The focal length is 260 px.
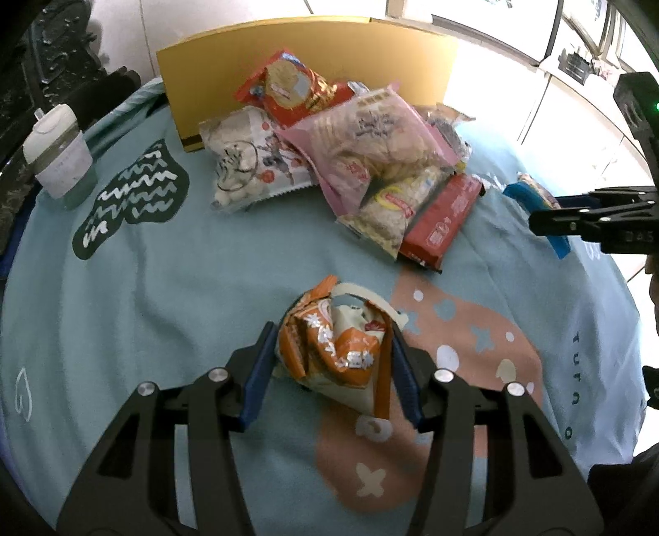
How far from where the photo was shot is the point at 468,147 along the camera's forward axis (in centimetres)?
18.9

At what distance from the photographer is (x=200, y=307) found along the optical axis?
0.134m

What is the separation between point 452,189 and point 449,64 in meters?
0.188

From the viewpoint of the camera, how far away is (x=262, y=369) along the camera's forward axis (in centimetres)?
8.5

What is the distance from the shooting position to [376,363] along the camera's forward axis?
97 mm

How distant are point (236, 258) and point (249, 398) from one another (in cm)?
10.1

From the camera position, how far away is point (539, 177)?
0.742 ft

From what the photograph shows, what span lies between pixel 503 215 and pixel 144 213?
12.36 inches

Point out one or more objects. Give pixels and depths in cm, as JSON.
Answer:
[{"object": "orange packet", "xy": [336, 351], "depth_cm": 9.2}]

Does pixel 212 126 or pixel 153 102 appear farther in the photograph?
pixel 153 102

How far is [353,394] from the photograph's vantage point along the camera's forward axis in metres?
0.094

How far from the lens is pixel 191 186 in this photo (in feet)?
0.622

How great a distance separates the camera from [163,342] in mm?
121

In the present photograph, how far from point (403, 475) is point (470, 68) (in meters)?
0.863

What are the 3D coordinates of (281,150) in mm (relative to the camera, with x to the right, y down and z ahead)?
(-32, -78, 155)

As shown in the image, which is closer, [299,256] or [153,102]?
[299,256]

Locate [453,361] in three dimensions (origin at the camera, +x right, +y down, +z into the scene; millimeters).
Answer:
(68, 52, 122)
